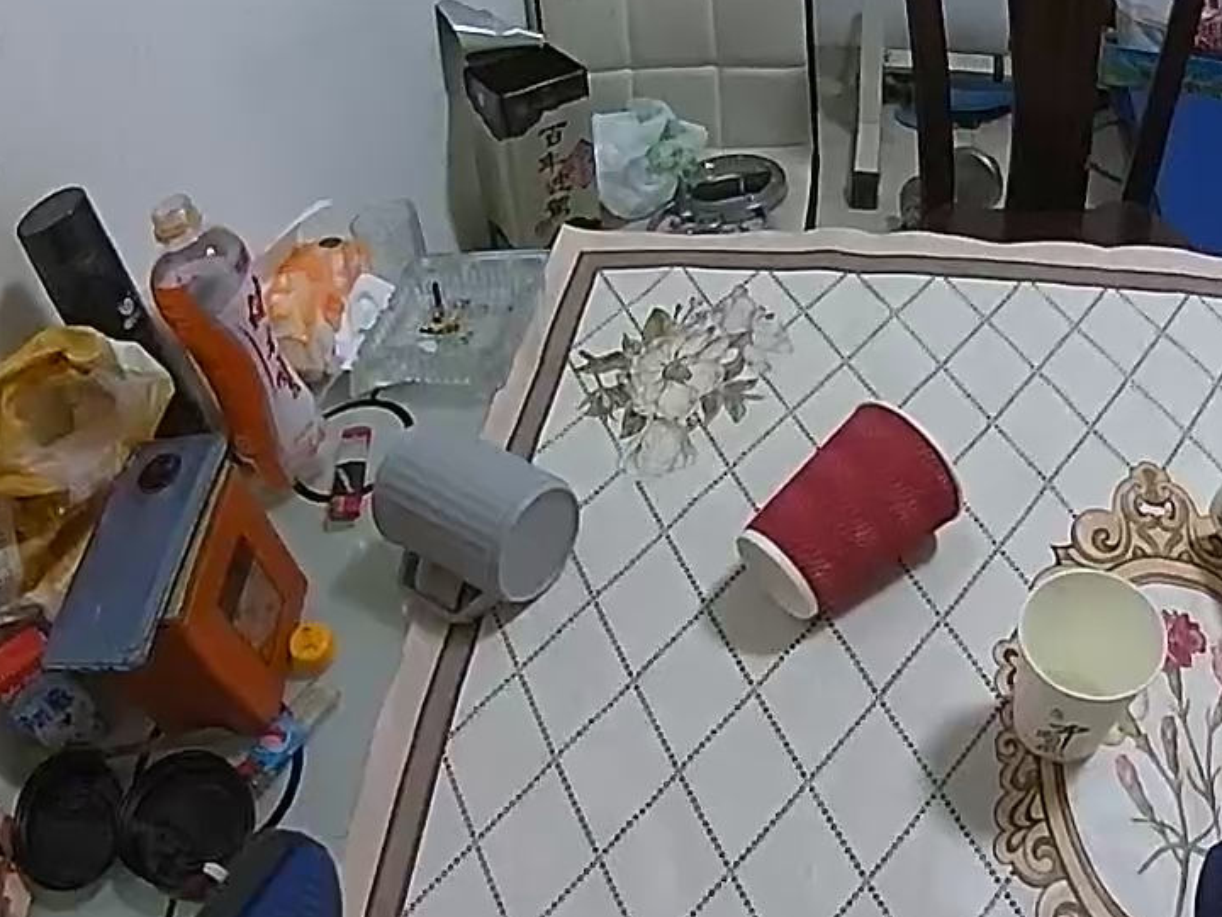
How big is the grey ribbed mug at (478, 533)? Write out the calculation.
Physical span ~ 12.6 cm
Edges: (372, 480), (557, 573)
Span in pixels = sqrt((557 - 372)**2 + (573 - 480)**2) = 207 px
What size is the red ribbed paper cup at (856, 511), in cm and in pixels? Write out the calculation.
Physical span ~ 12.5 cm
Edges: (772, 596), (929, 439)
Span in pixels = sqrt((929 - 772)**2 + (596 - 439)**2) = 222 px
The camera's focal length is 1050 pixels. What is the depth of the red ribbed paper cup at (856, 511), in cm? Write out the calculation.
Depth = focal length * physical span / span in pixels = 1050 * 12.5 / 222 = 59.1 cm
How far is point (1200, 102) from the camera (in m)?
1.892
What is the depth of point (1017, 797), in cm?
53.0
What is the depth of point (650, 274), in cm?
82.5
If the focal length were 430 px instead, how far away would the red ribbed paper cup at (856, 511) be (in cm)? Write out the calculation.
Depth = focal length * physical span / span in pixels = 430 * 12.5 / 222 = 24.2 cm
